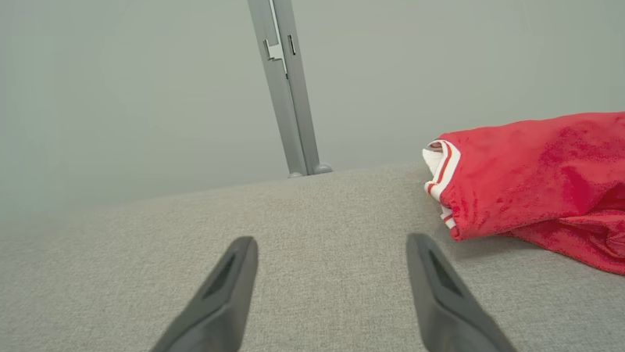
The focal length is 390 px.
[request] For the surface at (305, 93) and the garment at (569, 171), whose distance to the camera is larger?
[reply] the surface at (305, 93)
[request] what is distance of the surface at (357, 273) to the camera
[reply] 297 mm
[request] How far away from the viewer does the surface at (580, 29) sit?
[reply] 692 mm
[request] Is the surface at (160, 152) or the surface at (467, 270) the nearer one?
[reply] the surface at (467, 270)
